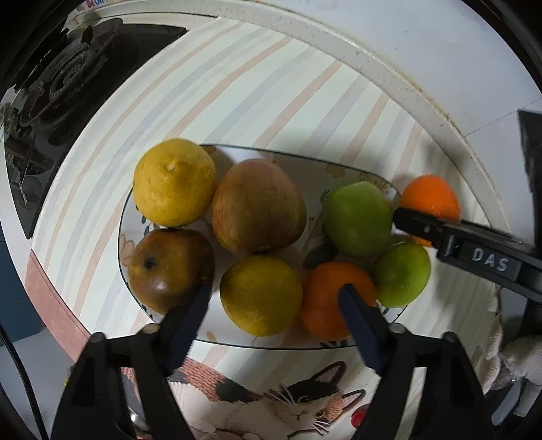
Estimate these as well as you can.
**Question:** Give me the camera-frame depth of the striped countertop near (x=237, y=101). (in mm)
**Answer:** 189

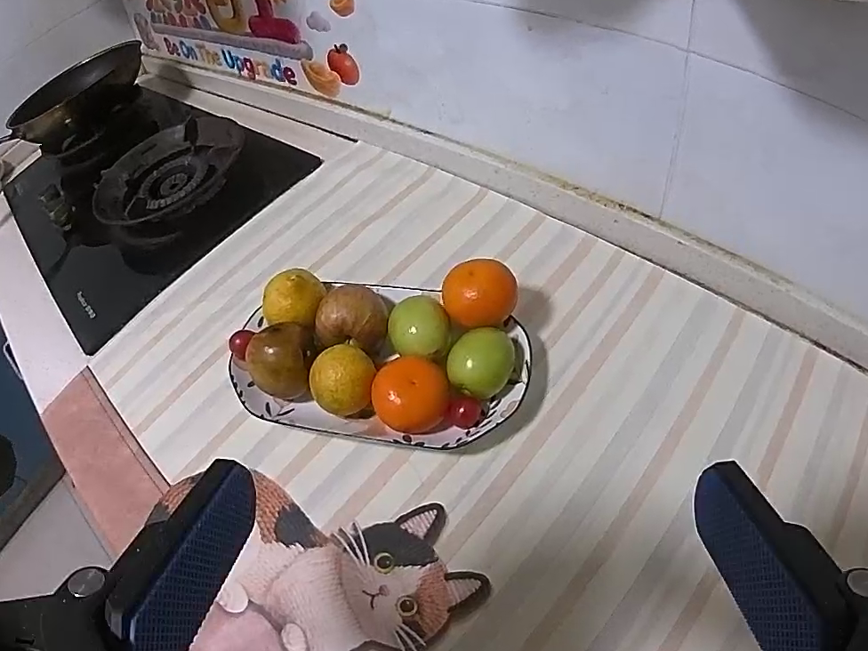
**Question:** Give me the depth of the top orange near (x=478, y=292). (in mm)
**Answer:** 452

